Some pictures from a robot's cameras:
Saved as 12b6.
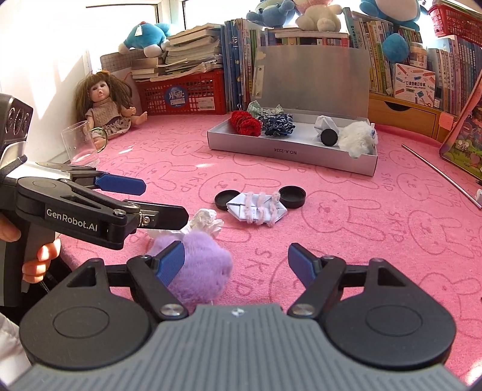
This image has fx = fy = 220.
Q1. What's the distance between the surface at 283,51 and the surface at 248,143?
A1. Approximately 347mm.

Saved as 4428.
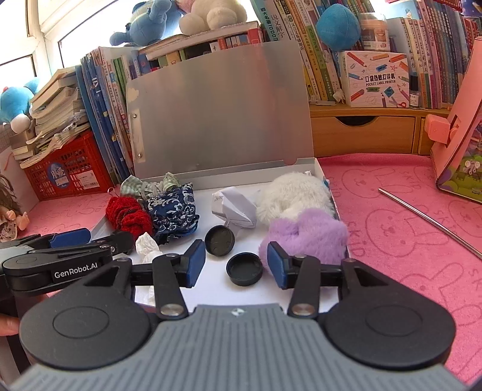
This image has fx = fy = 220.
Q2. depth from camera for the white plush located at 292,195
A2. Approximately 227mm.

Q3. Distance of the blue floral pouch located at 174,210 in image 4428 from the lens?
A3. Approximately 266mm.

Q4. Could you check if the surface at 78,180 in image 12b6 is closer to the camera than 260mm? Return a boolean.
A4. True

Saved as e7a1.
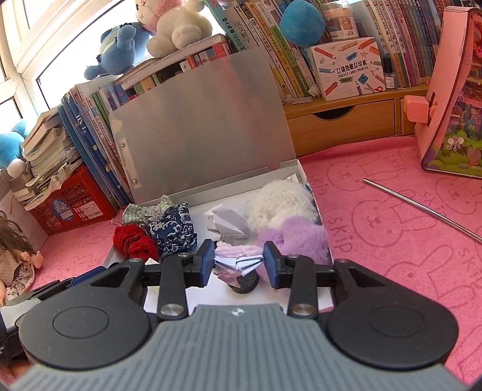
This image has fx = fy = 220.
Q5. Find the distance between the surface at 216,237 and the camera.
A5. Approximately 294mm.

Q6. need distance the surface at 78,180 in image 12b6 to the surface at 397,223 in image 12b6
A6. Approximately 351mm.

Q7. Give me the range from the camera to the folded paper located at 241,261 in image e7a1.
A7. Approximately 131mm.

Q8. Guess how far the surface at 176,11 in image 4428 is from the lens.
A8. Approximately 358mm.

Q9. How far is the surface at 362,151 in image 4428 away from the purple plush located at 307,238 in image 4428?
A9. Approximately 248mm.

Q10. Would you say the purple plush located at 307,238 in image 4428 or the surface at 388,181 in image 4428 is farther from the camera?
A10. The surface at 388,181 in image 4428.

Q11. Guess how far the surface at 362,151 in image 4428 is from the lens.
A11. Approximately 335mm.

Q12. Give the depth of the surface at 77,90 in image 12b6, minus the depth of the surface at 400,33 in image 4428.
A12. 288mm.

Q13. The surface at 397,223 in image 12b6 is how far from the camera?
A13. Approximately 217mm.

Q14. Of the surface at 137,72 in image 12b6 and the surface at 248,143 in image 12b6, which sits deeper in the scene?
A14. The surface at 137,72 in image 12b6.

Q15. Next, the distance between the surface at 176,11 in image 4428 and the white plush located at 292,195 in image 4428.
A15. Approximately 458mm.

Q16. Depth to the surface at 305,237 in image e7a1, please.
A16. Approximately 187mm.

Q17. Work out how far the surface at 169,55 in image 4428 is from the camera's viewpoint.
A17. Approximately 331mm.

